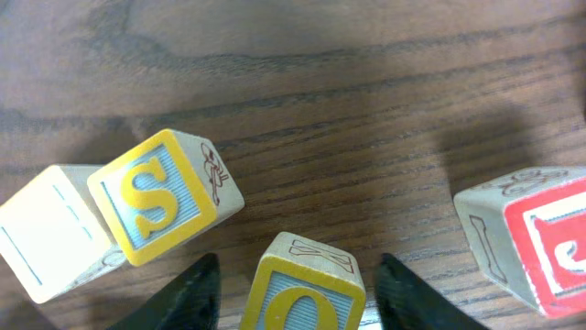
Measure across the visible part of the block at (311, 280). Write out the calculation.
True span ≈ 2.9 cm
Edges: (254, 280), (362, 280)
Span in pixels = 362 - 254 = 108 px
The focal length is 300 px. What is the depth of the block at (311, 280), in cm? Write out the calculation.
Distance = focal length * true span / span in pixels = 300 * 2.9 / 108 = 8.1 cm
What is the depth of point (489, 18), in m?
0.105
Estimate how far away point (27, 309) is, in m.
0.120
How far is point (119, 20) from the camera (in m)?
0.119
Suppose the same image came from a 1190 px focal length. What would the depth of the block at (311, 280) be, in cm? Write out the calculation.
Distance = focal length * true span / span in pixels = 1190 * 2.9 / 108 = 32.0 cm
